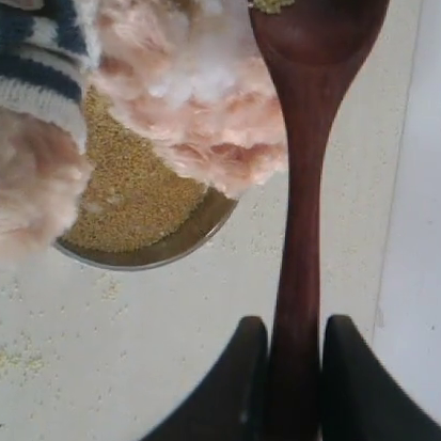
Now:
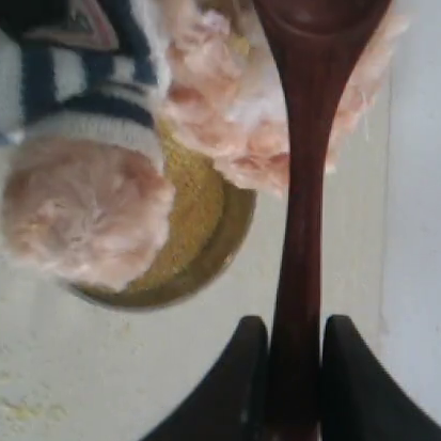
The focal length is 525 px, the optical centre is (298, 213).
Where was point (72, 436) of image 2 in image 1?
[49, 388]
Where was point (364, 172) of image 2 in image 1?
[375, 158]
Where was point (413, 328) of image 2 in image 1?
[409, 321]
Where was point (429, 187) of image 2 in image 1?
[440, 179]
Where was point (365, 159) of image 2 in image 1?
[377, 145]
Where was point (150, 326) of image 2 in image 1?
[137, 289]
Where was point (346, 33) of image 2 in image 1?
moved
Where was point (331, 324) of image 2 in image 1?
on the gripper
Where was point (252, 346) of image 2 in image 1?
on the gripper
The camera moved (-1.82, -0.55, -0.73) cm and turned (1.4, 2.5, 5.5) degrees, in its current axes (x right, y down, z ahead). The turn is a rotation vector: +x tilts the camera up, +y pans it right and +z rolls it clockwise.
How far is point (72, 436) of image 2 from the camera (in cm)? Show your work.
Match in image 1: (49, 388)
Lens distortion: small
Corrected for the turn = (49, 388) rotated by (-1.4, -2.5, -5.5) degrees = (37, 431)
Parallax in x = 37 - 72 = -35 px
Pixels from centre = 37 - 298 = -261 px
Depth = (focal length · move right - pixels from centre · move ahead) / parallax = (525 · (-1.82) - (-261) · (-0.73)) / (-35) = (-955.5 - 190.53) / (-35) = -1146.03 / (-35) = 32.7 cm
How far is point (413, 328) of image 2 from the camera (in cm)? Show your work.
Match in image 1: (409, 321)
Lens distortion: small
Corrected for the turn = (409, 321) rotated by (-1.4, -2.5, -5.5) degrees = (396, 323)
Parallax in x = 396 - 413 = -17 px
Pixels from centre = 396 - 298 = 98 px
Depth = (focal length · move right - pixels from centre · move ahead) / parallax = (525 · (-1.82) - 98 · (-0.73)) / (-17) = (-955.5 - (-71.54)) / (-17) = -883.96 / (-17) = 52.0 cm
